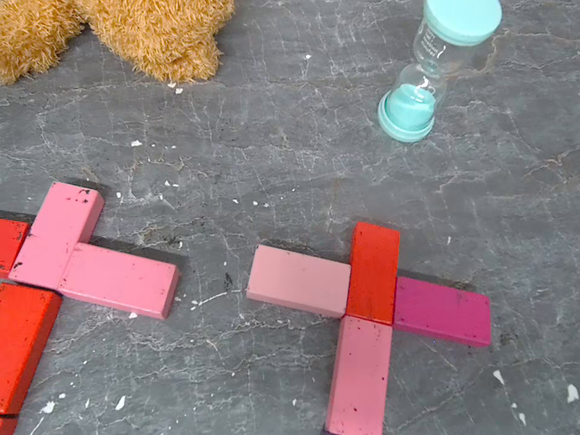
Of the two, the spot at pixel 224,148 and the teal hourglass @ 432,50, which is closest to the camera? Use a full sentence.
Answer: In the depth comparison of the spot at pixel 224,148 and the teal hourglass @ 432,50, the closer one is the teal hourglass @ 432,50.
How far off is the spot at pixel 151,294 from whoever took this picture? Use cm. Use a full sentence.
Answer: The spot at pixel 151,294 lies at roughly 23.6 centimetres from the camera.
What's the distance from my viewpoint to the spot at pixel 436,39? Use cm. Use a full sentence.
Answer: The spot at pixel 436,39 has a depth from the camera of 23.7 centimetres.
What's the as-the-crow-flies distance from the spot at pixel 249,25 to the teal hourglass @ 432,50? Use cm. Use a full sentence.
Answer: The Euclidean distance from the spot at pixel 249,25 to the teal hourglass @ 432,50 measures 16.2 centimetres.
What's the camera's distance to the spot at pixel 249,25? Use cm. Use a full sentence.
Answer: The range from the camera to the spot at pixel 249,25 is 34.1 centimetres.
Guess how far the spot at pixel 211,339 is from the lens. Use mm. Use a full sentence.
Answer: The camera sees the spot at pixel 211,339 at a depth of 243 millimetres.
